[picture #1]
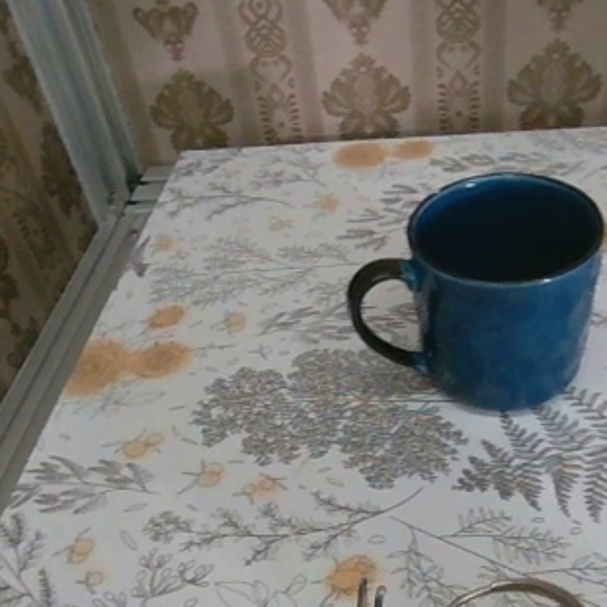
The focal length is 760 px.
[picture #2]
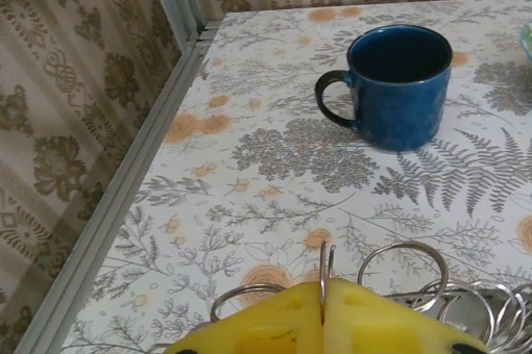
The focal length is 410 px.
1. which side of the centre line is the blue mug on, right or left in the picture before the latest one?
right
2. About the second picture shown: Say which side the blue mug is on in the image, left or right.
right
